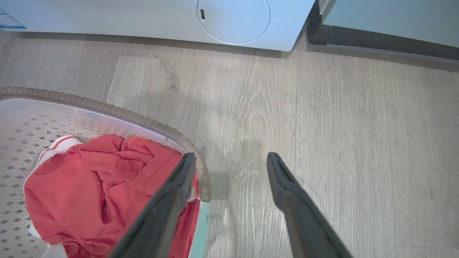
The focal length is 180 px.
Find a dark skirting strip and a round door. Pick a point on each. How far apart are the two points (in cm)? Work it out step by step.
Dark skirting strip: pixel (387, 43), depth: about 30.0 cm
Round door: pixel (233, 16), depth: about 26.0 cm
Gap across the image: about 27.4 cm
Depth gap = 30.0 - 26.0 = 4.0 cm
Total distance = sqrt(gap across the image^2 + depth gap^2) = sqrt(27.4^2 + 4.0^2) = 27.7 cm
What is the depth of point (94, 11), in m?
0.276
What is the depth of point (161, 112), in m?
0.329
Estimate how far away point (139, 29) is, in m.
0.309
